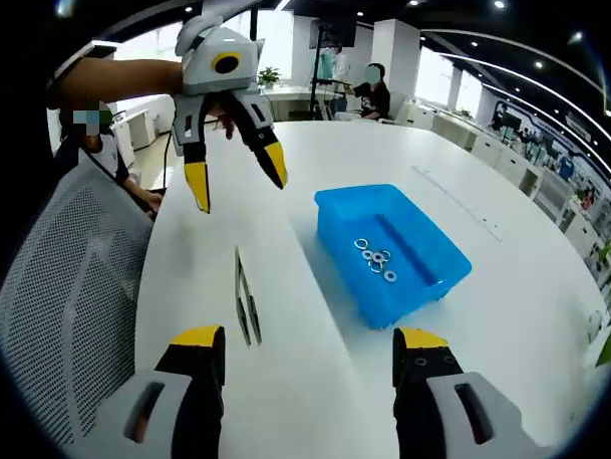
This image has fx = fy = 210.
Does the gap between the lens and the tweezers at (253, 312) exceed 3 inches?
Yes
Compare the depth of the spot at (266, 270) and the spot at (383, 116). Which is farther?
The spot at (383, 116)
Note to self: check how much farther the spot at (306, 79) is from the camera than the spot at (247, 189). [inches] A rough figure will do.
112 inches
If you stretched a string from the tweezers at (253, 312) straight to the spot at (322, 139), how long would it be, in inches? A rough figure will do.
21 inches
ok so the spot at (362, 357) and the spot at (286, 307), which one is further away from the camera in this shot
The spot at (286, 307)
From the camera, how far is the spot at (322, 139), in inches? A rough figure will do.
23 inches
